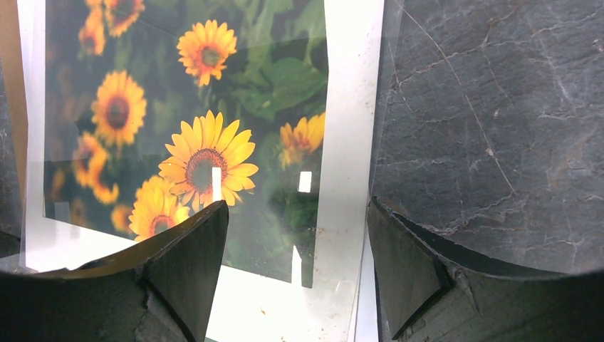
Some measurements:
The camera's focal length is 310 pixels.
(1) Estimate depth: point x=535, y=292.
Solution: ~4.5 centimetres
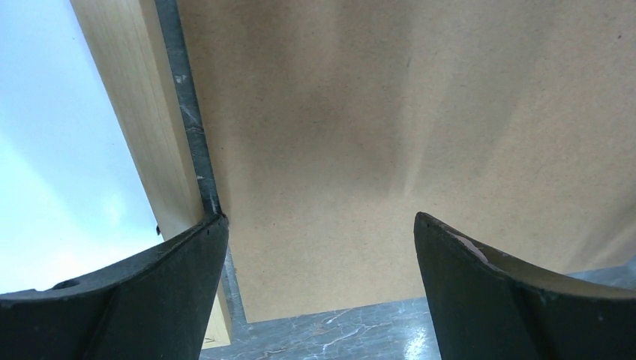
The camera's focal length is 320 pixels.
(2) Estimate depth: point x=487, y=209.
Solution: ~18.4 centimetres
